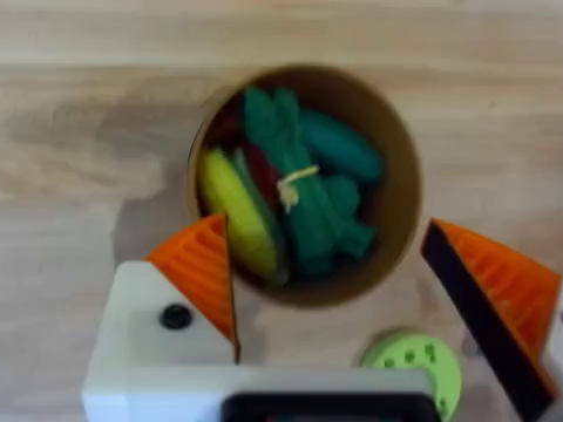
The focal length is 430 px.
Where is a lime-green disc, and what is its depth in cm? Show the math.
Location: (407, 351)
Edge pixels: (381, 340), (460, 393)
Apparent size = sqrt((460 - 381)^2 + (393 - 340)^2) = 95 px
Actual size ≈ 8.2 cm
Depth = focal length * actual size / apparent size = 430 * 8.2 / 95 = 37.1 cm
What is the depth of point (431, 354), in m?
0.347
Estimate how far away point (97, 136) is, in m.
0.299
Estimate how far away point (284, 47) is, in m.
0.333
